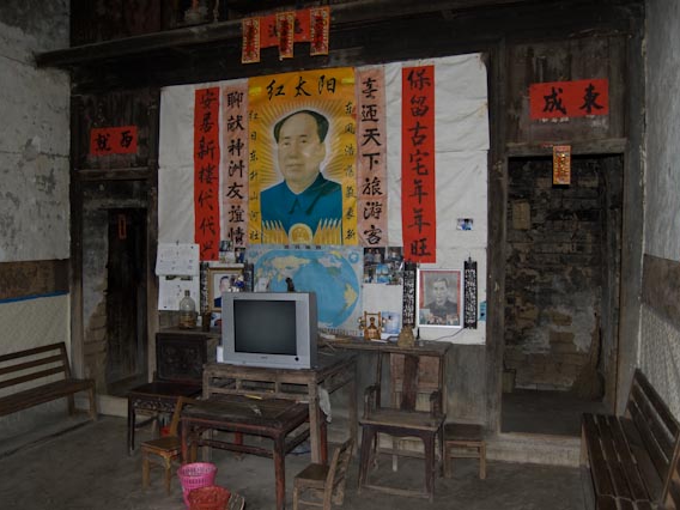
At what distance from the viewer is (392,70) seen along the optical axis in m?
5.56

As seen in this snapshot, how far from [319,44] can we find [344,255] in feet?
6.57

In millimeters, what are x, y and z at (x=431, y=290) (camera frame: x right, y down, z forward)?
(870, 336, 5481)

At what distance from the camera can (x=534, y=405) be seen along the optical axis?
6.92m

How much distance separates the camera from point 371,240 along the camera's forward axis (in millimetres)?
5624

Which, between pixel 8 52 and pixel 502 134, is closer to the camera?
pixel 502 134

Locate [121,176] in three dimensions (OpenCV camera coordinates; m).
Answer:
(-2.55, -0.91, 6.74)

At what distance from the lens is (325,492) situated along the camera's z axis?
4032 mm

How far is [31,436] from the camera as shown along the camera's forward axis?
5978 mm

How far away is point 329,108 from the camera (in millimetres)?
5770

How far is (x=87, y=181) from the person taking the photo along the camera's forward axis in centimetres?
697

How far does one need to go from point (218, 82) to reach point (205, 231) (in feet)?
5.32

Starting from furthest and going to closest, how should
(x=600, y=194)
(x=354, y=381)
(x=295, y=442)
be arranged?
(x=600, y=194) > (x=354, y=381) > (x=295, y=442)

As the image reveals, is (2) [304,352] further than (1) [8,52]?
No

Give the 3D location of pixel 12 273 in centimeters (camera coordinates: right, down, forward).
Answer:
(-354, 20, 625)

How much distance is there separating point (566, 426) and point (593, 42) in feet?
12.6

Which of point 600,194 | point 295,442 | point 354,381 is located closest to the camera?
point 295,442

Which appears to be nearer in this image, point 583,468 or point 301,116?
point 583,468

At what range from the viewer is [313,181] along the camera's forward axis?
582 cm

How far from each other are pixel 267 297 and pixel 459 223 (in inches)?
74.5

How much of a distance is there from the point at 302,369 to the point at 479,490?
5.65 ft

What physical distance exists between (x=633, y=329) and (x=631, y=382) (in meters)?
0.44

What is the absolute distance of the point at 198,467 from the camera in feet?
14.0
